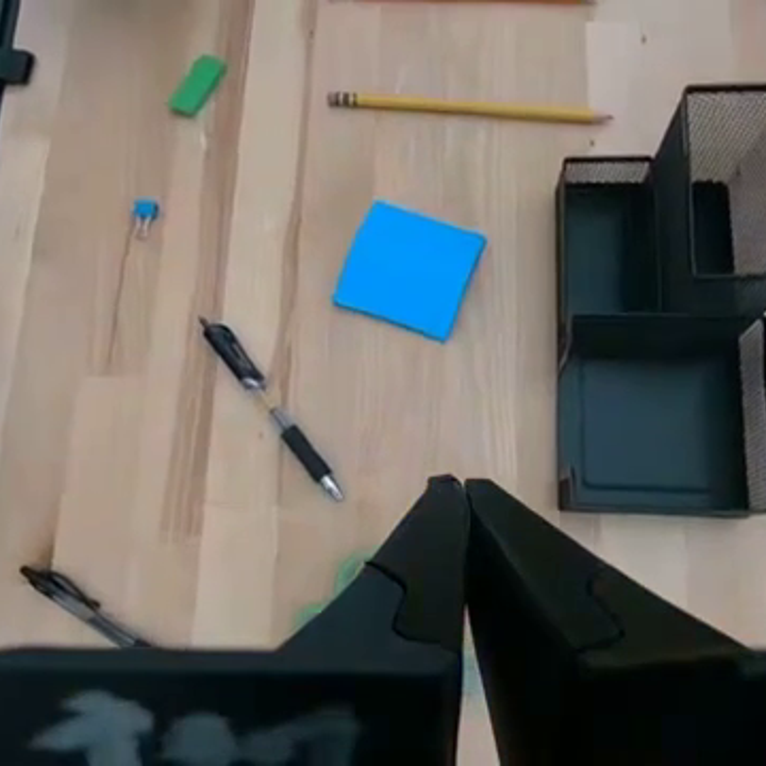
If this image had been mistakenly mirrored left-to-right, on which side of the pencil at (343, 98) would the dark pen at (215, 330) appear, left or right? right
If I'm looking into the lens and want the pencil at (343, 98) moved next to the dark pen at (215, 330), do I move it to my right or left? right
